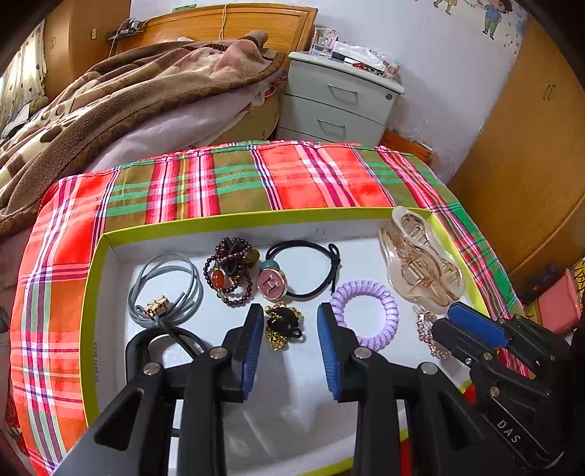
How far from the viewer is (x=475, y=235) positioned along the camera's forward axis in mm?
232

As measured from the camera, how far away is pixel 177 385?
0.063 m

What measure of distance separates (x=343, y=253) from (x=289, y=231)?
0.047 m

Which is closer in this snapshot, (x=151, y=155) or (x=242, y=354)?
(x=242, y=354)

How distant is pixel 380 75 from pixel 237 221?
2.703ft

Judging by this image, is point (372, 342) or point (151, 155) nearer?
point (372, 342)

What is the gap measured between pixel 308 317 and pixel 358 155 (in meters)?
0.229

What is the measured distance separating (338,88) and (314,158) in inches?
22.56

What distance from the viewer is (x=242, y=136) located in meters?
0.592

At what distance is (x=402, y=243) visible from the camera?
15.3 cm

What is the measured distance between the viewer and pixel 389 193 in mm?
236

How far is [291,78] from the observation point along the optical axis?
0.598 metres

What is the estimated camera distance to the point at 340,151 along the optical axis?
0.261 meters

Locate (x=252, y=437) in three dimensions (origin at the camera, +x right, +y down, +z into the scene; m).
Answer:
(-0.020, 0.101, 0.091)

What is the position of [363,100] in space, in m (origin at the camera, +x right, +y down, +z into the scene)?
(0.250, -0.508, 0.600)

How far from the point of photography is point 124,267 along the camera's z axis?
0.128 metres

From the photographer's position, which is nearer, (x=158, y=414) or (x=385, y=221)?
(x=158, y=414)

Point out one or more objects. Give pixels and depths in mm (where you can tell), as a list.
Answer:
- purple coil tie (369, 315)
- bead bracelet (229, 271)
- grey nightstand (340, 103): 632 mm
- grey cord (165, 289)
- black-and-gold hair tie (283, 324)
- wooden wardrobe (530, 165)
